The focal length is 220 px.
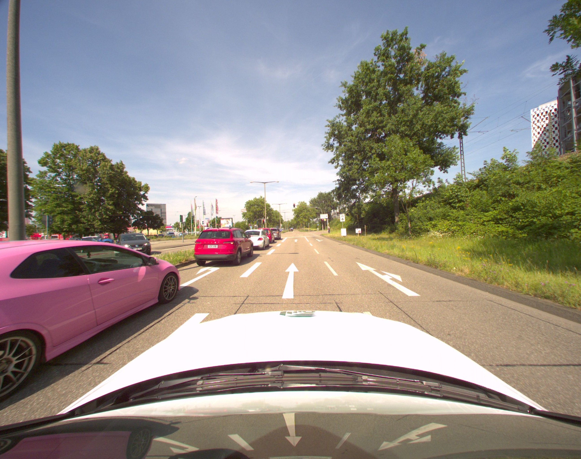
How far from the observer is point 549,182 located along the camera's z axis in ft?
36.0

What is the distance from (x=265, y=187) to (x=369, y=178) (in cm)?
2682

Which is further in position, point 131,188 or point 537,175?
point 131,188

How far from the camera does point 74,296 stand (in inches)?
103

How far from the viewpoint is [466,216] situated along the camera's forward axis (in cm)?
1433

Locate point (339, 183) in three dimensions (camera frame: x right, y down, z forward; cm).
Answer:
(625, -607, 2996)

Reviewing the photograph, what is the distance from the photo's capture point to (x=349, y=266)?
27.6 feet

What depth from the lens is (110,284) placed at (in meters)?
3.14

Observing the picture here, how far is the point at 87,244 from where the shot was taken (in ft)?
10.2

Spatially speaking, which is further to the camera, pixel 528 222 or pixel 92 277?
pixel 528 222

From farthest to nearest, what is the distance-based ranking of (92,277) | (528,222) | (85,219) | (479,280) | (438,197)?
1. (85,219)
2. (438,197)
3. (528,222)
4. (479,280)
5. (92,277)

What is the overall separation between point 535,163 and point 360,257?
14.0m

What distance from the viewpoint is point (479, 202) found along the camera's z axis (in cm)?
1464

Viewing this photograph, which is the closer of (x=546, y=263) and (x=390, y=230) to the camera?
(x=546, y=263)

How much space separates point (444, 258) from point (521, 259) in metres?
2.48

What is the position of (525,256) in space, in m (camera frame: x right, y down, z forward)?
(7.86, 0.94, 7.38)

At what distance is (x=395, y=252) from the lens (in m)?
10.2

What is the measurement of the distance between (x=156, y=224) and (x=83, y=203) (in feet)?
57.6

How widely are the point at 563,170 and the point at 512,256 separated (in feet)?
33.7

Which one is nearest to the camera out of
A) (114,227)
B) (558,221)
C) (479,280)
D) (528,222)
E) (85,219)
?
(479,280)

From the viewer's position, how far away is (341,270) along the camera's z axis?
766 cm

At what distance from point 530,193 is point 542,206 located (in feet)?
7.09

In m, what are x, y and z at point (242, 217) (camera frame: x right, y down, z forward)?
(-18.87, -3.84, 78.96)
